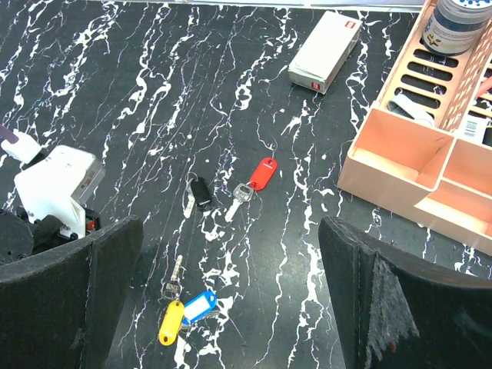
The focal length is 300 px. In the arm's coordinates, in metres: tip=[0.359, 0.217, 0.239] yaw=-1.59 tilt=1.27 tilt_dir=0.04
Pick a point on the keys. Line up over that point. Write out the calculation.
Keys: at (198, 307)
Going straight down, the gripper lands at: (272, 272)
Error right in the picture ≈ -0.086 m
Error up in the picture ≈ -0.038 m
Picture right, in the arm's axes = (cos(yaw), sin(yaw)) = (cos(-1.59), sin(-1.59)) = (-0.019, -1.000)
Picture up, in the arm's axes = (-sin(yaw), cos(yaw)) = (1.000, -0.019)
Move = error right * picture right + error up * picture up = -0.086 * (-0.019, -1.000) + (-0.038) * (1.000, -0.019) = (-0.036, 0.087) m
Target = tip + move = (0.359, 0.217) + (-0.036, 0.087) = (0.323, 0.304) m
Distance to move = sqrt((-0.036)^2 + 0.087^2) = 0.094 m
Already lined up (within 0.02 m)? 0.094 >= 0.02, so no
